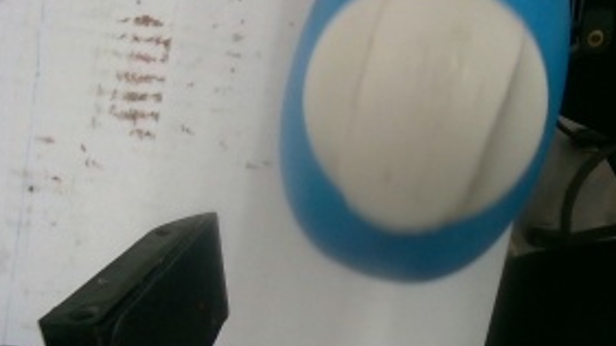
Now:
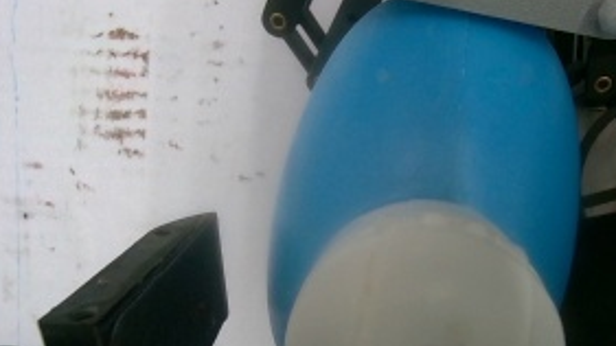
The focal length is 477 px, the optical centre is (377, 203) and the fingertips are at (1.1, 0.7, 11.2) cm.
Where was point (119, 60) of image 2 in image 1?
[142, 45]
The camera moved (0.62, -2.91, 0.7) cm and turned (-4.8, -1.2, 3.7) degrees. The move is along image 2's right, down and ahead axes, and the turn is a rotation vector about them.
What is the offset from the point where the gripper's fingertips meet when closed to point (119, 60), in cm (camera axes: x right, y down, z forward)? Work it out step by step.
Match in image 1: (142, 45)
Lens distortion: small
With the camera's turn undone = (142, 45) rotated by (4.8, 1.2, -3.7) degrees = (136, 17)
Shift in y = 17 - 60 = -43 px
Pixels from centre = 17 - 203 = -186 px
Depth = (focal length · move down - pixels from centre · move ahead) / shift = (477 · (-2.91) - (-186) · 0.7) / (-43) = (-1388.07 - (-130.2)) / (-43) = -1257.87 / (-43) = 29.3 cm
Right of the camera ≈ -16.0 cm
Down from the camera ≈ -8.9 cm
Offset = (right, down, depth) - fingertips = (-16.0, -8.9, 29.3) - (1.1, 0.7, 11.2) = (-17.1, -9.6, 18.1) cm
Would closing now pinch that exact spot? no
